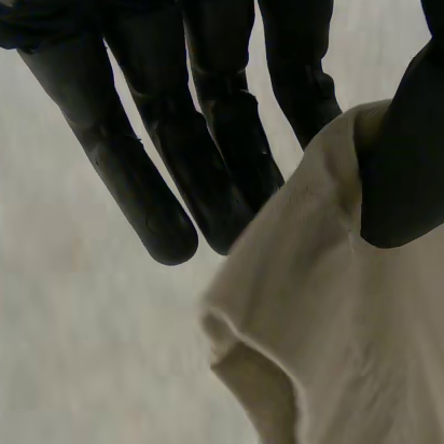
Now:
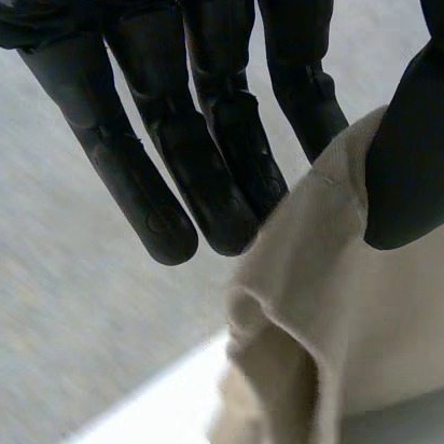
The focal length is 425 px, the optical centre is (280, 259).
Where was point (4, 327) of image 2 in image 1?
[128, 427]
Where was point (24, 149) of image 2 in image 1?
[151, 274]
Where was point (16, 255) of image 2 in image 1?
[140, 364]
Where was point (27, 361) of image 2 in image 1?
out of view
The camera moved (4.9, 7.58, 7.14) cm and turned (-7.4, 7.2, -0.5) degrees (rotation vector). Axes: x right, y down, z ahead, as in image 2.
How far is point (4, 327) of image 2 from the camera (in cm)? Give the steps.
Match in image 1: (128, 427)
Lens distortion: small
With the camera's turn undone = (128, 427) rotated by (7.4, -7.2, 0.5) degrees = (71, 372)
Parallax in x = 71 - 4 = 67 px
Pixels from centre = 71 - 280 = -209 px
Depth = (focal length · move right - pixels from centre · move ahead) / parallax = (425 · 4.9 - (-209) · 7.14) / 67 = (2082.5 - (-1492.26)) / 67 = 3574.76 / 67 = 53.4 cm
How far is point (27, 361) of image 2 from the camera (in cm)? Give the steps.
Match in image 1: out of view, so can't triangulate
Depth ≈ 53.9 cm
